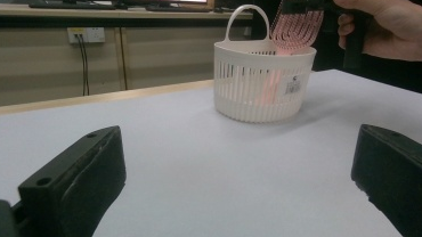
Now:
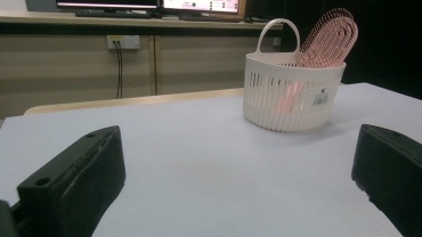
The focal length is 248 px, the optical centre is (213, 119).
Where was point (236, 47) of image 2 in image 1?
[206, 38]
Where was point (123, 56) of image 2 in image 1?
[87, 50]
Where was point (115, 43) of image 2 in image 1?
[77, 37]
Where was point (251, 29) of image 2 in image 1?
[221, 18]
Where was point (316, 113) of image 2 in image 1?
[289, 102]
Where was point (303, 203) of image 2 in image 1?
[280, 198]
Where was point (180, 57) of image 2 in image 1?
[150, 50]
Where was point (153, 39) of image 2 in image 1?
[119, 31]
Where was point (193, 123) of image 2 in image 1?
[162, 119]
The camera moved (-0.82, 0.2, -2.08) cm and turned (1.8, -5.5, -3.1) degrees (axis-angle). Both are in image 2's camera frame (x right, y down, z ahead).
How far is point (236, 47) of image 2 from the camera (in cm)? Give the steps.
Match in image 1: (206, 38)
Lens distortion: small
With the camera's turn undone = (206, 38) rotated by (-1.8, 5.5, 3.1) degrees = (234, 47)
Disparity in x = 234 - 236 = -2 px, too small to triangulate
Depth ~ 168.2 cm
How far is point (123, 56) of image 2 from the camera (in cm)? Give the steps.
Match in image 1: (87, 50)
Lens distortion: small
With the camera's turn undone = (87, 50) rotated by (-1.8, 5.5, 3.1) degrees = (120, 55)
Disparity in x = 120 - 123 = -3 px, too small to triangulate
Depth ~ 139.2 cm
